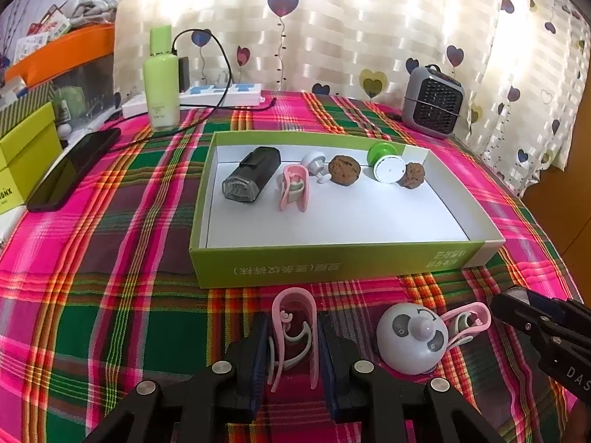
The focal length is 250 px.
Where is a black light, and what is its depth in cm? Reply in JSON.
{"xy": [251, 174], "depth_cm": 18.6}
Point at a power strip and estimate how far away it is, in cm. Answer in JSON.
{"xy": [222, 94], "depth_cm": 33.6}
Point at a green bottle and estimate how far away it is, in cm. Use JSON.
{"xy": [163, 80], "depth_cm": 22.9}
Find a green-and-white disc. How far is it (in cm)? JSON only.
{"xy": [385, 164], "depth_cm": 22.0}
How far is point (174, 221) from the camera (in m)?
0.18
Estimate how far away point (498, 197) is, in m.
0.28
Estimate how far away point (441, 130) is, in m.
0.37
